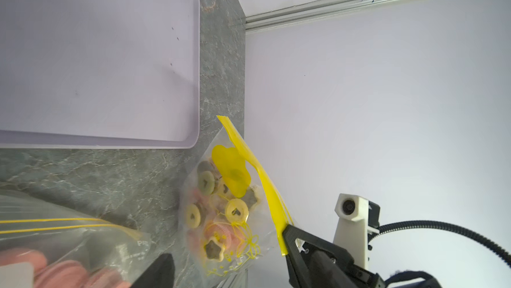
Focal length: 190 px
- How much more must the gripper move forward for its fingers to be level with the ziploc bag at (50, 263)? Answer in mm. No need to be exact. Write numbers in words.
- Thirty-one millimetres
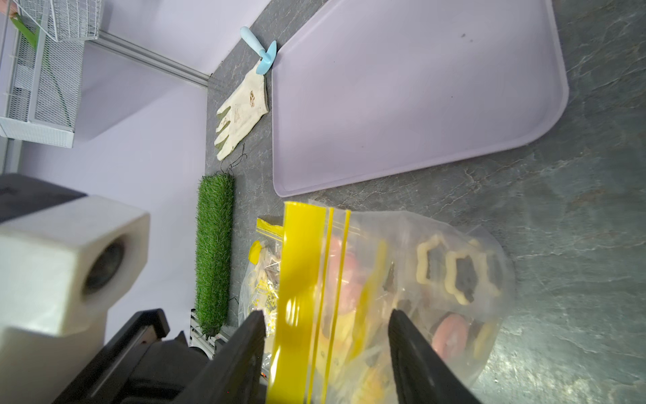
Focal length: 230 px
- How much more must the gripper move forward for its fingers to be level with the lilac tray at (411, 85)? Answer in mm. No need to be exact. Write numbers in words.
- Two hundred twenty-three millimetres
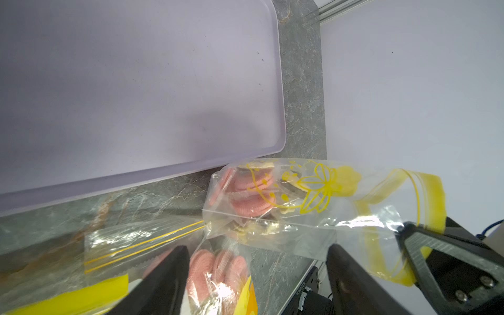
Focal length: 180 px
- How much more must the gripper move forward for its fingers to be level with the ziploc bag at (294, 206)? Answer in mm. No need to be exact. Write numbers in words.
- Fifty-nine millimetres
